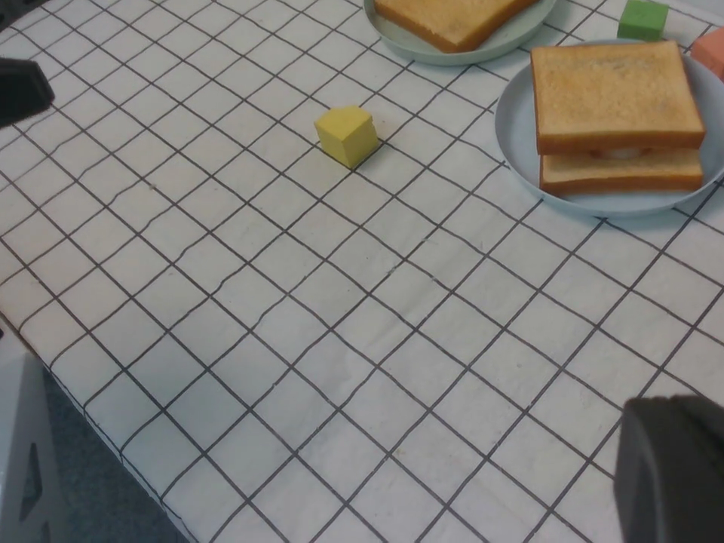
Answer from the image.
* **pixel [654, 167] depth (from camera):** 50.3 cm
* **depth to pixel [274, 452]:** 45.9 cm
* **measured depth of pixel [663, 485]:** 8.5 cm
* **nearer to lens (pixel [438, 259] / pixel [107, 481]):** pixel [438, 259]
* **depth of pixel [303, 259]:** 54.1 cm
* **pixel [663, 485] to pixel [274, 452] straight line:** 39.8 cm
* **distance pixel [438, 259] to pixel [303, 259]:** 10.7 cm
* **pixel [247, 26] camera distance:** 71.6 cm
